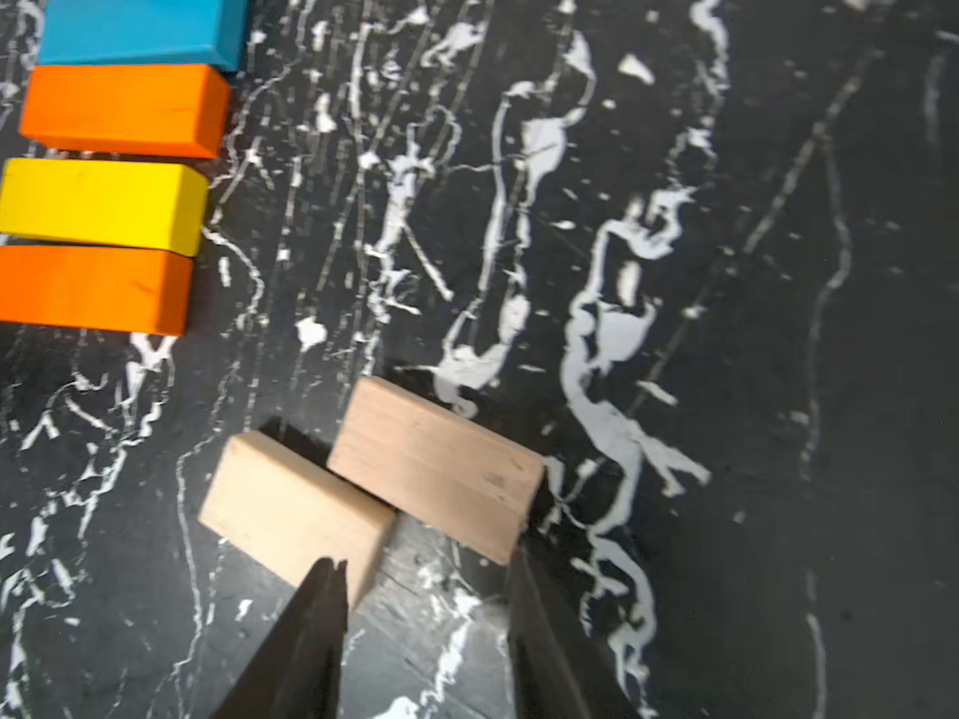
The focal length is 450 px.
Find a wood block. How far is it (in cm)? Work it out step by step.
Position in the image: (287, 510)
Edges: (215, 474), (376, 566)
Size in pixels = √((376 − 215)² + (566 − 474)²) = 185 px
Physical size ≈ 6.0 cm
Distance from the camera = focal length × physical size / size in pixels = 450 × 6.0 / 185 = 14.6 cm
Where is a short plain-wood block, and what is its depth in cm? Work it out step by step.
Position in the image: (443, 469)
Edges: (343, 423), (527, 512)
Size in pixels = √((527 − 343)² + (512 − 423)²) = 204 px
Physical size ≈ 5.9 cm
Distance from the camera = focal length × physical size / size in pixels = 450 × 5.9 / 204 = 13.0 cm
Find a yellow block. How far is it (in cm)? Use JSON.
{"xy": [122, 204], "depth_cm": 16.9}
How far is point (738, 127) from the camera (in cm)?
13.4
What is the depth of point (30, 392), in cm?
19.0
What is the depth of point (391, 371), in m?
0.153
